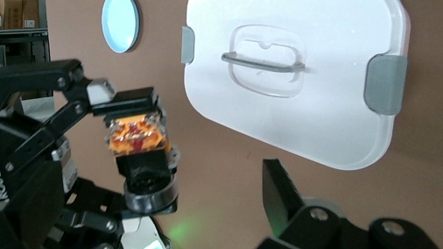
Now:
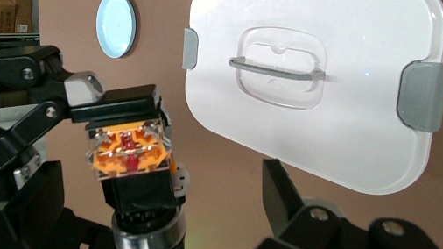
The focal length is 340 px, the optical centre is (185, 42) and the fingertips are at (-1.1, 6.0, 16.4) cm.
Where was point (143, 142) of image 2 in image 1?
[145, 129]
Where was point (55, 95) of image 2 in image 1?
[80, 96]
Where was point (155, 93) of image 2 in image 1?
[153, 94]
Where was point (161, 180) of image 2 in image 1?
[158, 156]
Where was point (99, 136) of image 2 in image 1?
[113, 125]
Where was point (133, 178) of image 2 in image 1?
[138, 155]
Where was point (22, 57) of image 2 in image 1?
[56, 70]
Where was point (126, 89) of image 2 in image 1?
[132, 91]
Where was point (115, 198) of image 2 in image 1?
[125, 170]
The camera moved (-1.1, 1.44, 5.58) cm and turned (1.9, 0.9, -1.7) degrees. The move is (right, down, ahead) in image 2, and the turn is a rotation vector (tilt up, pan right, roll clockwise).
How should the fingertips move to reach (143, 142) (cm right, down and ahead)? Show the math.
In image 1: (145, 129)
Lens distortion: small
With the camera's turn undone = (145, 129) rotated by (-1.9, -0.9, 1.7) degrees = (136, 140)
Shift in x = 136 − 143 = -7 px, too small to triangulate
Estimated depth ≈ 15.1 cm
Right of the camera = (x − centre x) × depth / focal length = (143 − 185) × 15.1 / 340 = -1.9 cm
Down from the camera = (y − centre y) × depth / focal length = (142 − 42) × 15.1 / 340 = 4.4 cm
Offset = (right, down, depth) − fingertips = (-1.9, 4.4, 15.1) − (-1.1, 6.0, 16.4) = (-0.8, -1.6, -1.3) cm
Between the fingers? maybe
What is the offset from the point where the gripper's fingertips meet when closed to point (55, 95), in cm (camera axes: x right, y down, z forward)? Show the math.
In image 1: (80, 96)
Lens distortion: small
With the camera's turn undone = (80, 96) rotated by (-1.9, -0.9, 1.7) degrees = (72, 105)
Shift in x = 72 − 55 = 17 px
Pixels from centre = 72 − 185 = -113 px
Depth = (focal length × move right − pixels from centre × move ahead) / shift = (340 × (-1.1) − (-113) × 5.58) / 17 = (-374 − (-630.54)) / 17 = 256.54 / 17 = 15.1 cm
Right of the camera = (x − centre x) × depth / focal length = (55 − 185) × 15.1 / 340 = -5.8 cm
Down from the camera = (y − centre y) × depth / focal length = (95 − 42) × 15.1 / 340 = 2.4 cm
Offset = (right, down, depth) − fingertips = (-5.8, 2.4, 15.1) − (-1.1, 6.0, 16.4) = (-4.7, -3.6, -1.3) cm
Between the fingers? no
